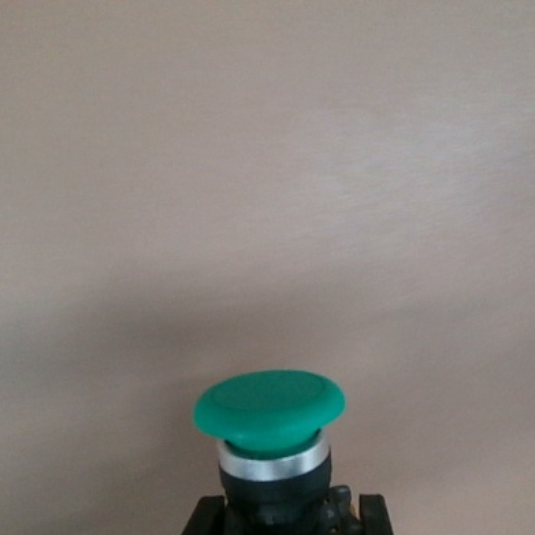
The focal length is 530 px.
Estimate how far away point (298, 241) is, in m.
0.20
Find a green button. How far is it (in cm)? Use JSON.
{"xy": [266, 413], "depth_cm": 12.4}
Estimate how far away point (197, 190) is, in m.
0.20
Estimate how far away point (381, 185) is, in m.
0.20
